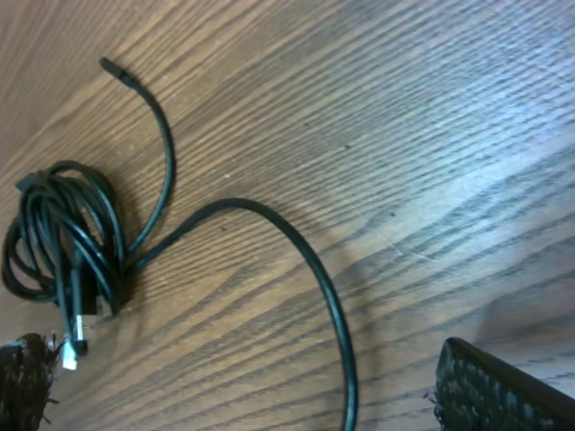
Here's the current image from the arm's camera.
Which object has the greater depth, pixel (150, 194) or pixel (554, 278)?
Pixel (150, 194).
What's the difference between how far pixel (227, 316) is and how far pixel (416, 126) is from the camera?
4.4 cm.
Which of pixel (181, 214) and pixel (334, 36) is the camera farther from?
Pixel (181, 214).
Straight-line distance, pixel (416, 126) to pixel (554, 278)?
7.0 cm.
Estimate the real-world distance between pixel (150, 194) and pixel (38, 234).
8.5 cm.
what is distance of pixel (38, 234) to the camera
24.0 cm.
